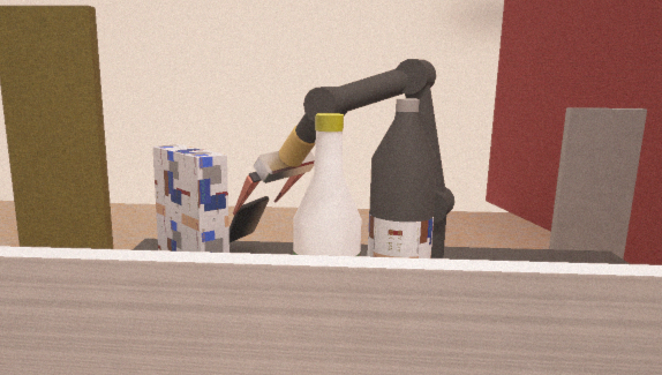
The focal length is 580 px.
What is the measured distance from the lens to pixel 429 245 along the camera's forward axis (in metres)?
0.792

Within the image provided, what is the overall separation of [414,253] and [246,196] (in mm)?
353

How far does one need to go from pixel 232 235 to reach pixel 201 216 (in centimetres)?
17.4

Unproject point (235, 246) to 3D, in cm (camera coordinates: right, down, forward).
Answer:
(-19.3, 12.0, 115.7)

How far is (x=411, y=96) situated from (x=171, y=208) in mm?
469

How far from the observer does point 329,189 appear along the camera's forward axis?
2.026 feet

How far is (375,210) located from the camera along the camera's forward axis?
2.566 ft

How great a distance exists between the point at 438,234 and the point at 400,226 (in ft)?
0.626

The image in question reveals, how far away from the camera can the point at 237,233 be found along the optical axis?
1.132 m

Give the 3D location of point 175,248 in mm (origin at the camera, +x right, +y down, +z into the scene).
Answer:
(-286, 113, 1045)

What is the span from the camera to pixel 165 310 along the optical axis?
348 millimetres

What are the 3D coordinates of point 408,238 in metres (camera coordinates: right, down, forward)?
(0.103, 0.068, 0.768)

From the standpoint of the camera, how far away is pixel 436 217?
91.9 centimetres

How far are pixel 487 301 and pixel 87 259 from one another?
243 mm

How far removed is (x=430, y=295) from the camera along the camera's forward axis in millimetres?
345

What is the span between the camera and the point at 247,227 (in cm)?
113.8

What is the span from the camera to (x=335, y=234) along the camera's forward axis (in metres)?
0.611
